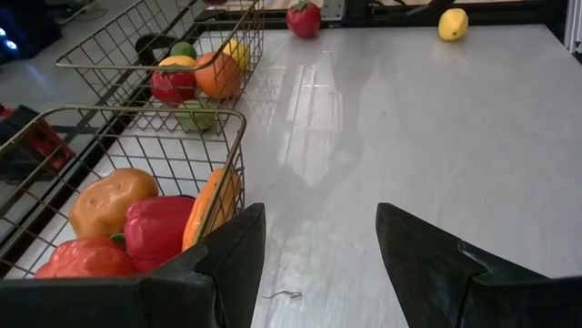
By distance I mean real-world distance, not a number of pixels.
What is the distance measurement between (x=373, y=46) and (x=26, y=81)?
2898 mm

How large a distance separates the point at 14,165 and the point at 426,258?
2028 millimetres

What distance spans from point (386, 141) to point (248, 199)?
19.8 cm

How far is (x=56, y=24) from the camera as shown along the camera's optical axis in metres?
2.84

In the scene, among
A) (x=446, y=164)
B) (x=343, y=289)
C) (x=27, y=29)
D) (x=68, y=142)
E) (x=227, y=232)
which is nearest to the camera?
(x=227, y=232)

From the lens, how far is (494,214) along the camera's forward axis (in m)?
0.31

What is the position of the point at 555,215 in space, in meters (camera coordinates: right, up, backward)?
(0.274, -0.051, -0.305)

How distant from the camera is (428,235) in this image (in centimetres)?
7.8

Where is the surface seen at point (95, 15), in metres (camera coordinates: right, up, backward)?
(-2.130, 1.624, -3.135)

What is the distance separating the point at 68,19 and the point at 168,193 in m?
3.71

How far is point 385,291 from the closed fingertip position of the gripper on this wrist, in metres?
0.20

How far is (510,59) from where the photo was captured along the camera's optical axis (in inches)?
19.84

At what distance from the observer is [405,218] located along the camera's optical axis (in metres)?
0.09

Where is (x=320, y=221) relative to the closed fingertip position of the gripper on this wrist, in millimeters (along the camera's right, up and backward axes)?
(20, -42, -217)

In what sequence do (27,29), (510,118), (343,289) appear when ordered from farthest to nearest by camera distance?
(27,29)
(510,118)
(343,289)

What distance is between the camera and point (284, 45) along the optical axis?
0.61m

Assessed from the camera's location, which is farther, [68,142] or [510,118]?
[68,142]

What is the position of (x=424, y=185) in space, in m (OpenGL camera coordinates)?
(0.154, -0.022, -0.346)

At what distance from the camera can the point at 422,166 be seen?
1.197 ft

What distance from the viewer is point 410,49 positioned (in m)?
0.55

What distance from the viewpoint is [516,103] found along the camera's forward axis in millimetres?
427

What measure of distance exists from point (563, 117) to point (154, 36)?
723mm

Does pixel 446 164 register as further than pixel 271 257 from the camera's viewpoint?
Yes

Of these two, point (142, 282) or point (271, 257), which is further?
point (271, 257)

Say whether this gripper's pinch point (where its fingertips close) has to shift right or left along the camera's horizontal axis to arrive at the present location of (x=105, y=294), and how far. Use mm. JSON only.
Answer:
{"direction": "left", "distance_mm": 33}

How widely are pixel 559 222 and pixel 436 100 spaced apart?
22.4 cm

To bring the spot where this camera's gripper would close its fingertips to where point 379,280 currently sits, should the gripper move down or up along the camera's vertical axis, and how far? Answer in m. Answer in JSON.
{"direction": "down", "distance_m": 0.088}
